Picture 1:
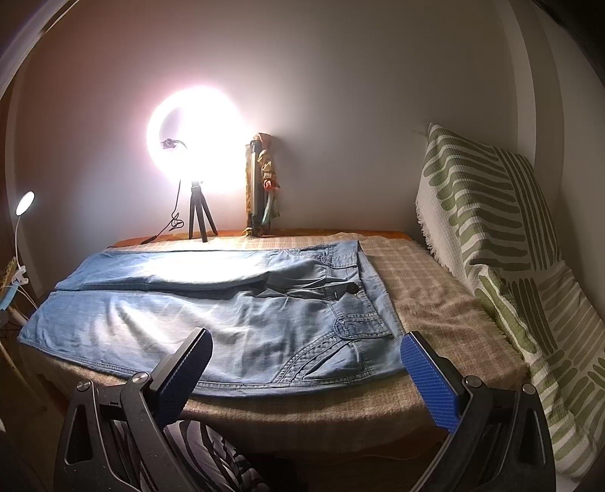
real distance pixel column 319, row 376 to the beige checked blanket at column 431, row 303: 29.7 cm
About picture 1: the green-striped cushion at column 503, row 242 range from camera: 49.6 cm
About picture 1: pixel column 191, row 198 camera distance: 67.9 cm
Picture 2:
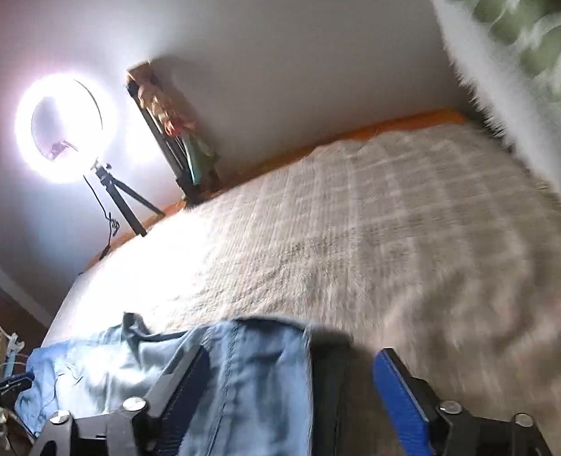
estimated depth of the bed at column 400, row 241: 23.1 cm
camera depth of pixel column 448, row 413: 5.5 cm
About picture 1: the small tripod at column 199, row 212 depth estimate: 69.8 cm
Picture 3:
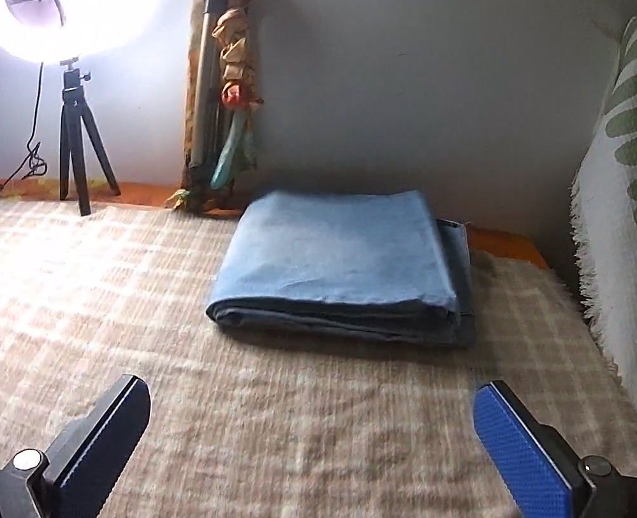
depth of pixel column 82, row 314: 34.2 cm
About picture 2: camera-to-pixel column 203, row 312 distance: 28.7 cm
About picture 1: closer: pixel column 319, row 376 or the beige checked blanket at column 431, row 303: pixel column 319, row 376
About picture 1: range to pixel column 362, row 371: 29.9 cm
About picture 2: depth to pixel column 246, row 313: 25.6 cm
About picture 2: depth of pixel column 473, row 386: 11.3 cm
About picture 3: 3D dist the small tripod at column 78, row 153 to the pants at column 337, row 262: 38.0 cm
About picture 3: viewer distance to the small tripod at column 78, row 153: 45.1 cm
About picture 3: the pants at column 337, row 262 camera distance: 40.0 cm
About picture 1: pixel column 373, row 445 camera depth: 27.2 cm
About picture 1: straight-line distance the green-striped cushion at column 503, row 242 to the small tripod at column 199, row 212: 95.1 cm
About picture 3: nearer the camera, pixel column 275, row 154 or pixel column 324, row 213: pixel column 324, row 213
